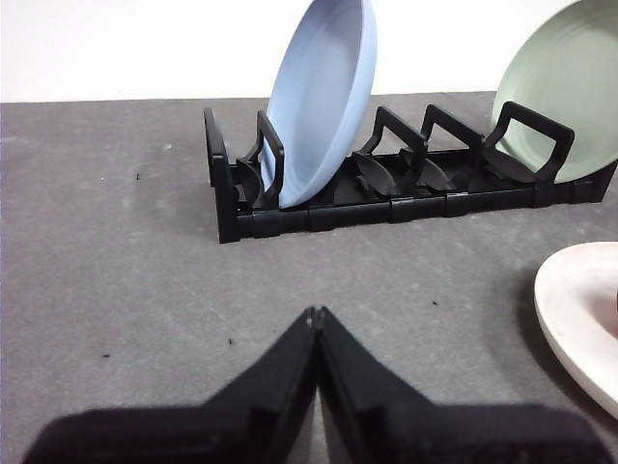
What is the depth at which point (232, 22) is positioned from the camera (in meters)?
0.669

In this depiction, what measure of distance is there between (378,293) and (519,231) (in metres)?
0.173

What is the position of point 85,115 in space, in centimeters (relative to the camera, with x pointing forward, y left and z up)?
(61.2, 32.0, 16.2)

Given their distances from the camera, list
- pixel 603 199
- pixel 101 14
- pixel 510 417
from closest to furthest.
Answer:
pixel 510 417 < pixel 603 199 < pixel 101 14

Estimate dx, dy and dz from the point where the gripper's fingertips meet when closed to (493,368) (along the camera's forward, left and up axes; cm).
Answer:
(14.0, -11.0, -5.7)

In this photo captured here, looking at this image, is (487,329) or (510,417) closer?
(510,417)

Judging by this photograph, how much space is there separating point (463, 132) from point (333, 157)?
0.176 meters

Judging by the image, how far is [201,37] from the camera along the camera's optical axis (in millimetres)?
669

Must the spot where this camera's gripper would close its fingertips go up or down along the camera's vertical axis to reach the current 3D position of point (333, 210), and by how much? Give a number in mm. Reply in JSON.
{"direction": "up", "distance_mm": 47}

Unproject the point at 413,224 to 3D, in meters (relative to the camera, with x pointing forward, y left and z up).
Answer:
(0.411, -0.092, 0.007)

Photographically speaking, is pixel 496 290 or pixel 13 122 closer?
pixel 496 290

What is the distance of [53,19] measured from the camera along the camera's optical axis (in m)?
0.608

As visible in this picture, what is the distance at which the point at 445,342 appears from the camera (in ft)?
0.948

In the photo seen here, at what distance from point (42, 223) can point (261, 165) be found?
7.91 inches

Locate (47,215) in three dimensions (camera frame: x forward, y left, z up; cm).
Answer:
(39.3, 23.9, 1.5)

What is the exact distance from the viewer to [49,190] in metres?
0.429

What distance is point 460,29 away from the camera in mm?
769

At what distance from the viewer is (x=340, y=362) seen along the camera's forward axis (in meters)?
0.094

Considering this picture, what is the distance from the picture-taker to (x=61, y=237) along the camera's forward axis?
0.365 m

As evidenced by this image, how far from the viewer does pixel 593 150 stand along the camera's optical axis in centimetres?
44.0

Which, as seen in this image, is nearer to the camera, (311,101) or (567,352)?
(567,352)

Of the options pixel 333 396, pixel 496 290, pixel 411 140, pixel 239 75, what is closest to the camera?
pixel 333 396

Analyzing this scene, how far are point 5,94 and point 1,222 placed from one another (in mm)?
375

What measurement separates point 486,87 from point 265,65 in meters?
0.431

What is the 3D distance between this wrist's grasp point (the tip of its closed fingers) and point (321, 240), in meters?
0.251

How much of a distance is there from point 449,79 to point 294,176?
54.1 cm

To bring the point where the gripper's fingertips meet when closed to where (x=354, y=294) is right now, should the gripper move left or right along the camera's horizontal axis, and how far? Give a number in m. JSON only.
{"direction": "right", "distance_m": 0.029}
